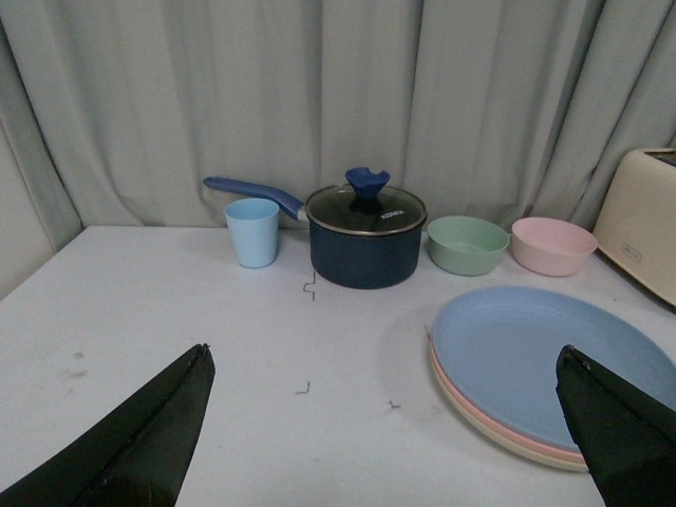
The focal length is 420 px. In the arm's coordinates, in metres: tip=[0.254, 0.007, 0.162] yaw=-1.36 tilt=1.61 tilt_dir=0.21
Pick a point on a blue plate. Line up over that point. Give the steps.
Blue plate: pixel (549, 354)
Spot straight below the gripper: below the image
Offset right in the image ≈ 0.237 m
Offset up in the image ≈ 0.280 m
Image right, in the arm's axes = (cos(yaw), sin(yaw)) = (cos(-1.36), sin(-1.36)) = (0.209, -0.978)
Image up, in the arm's axes = (-sin(yaw), cos(yaw)) = (0.978, 0.209)
Move = offset right × image right + offset up × image up = 0.237 × (0.209, -0.978) + 0.280 × (0.978, 0.209) = (0.323, -0.173) m
Goal = tip + move = (0.254, 0.007) + (0.323, -0.173) = (0.577, -0.166) m
Length of the move = √(0.323² + (-0.173)²) = 0.366 m
Lined up already (within 0.02 m)? 0.366 ≥ 0.02, so no
